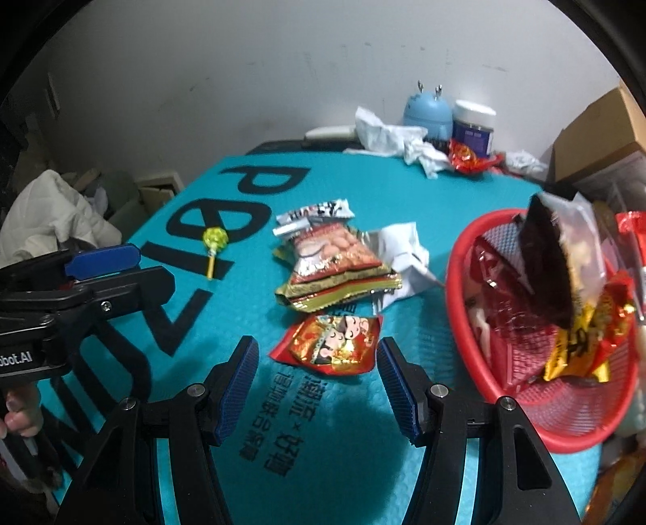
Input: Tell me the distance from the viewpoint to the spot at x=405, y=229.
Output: About 7.3 in.
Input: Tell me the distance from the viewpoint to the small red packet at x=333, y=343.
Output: About 5.6 in.
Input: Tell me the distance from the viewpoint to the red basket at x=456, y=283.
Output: About 4.7 in.
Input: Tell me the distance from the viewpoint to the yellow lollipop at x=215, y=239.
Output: About 9.2 in.
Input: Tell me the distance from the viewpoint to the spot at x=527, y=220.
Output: About 3.4 in.
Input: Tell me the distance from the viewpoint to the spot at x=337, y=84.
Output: About 14.4 in.
